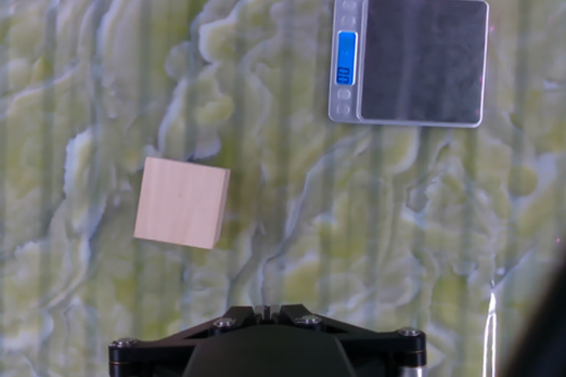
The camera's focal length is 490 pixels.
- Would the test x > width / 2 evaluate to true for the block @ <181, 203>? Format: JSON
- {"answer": "no"}
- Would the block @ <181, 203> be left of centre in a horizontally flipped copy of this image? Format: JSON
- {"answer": "no"}
